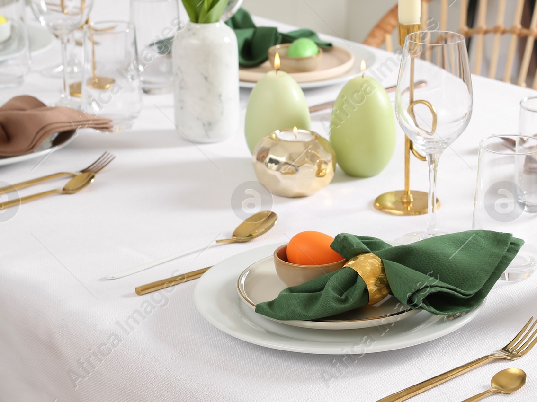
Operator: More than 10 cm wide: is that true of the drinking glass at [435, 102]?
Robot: no
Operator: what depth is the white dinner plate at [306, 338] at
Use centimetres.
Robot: 150.4 cm.
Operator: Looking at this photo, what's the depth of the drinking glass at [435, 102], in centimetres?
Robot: It's 168.0 cm away.
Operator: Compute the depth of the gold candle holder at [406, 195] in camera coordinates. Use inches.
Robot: That's 72.2 in.
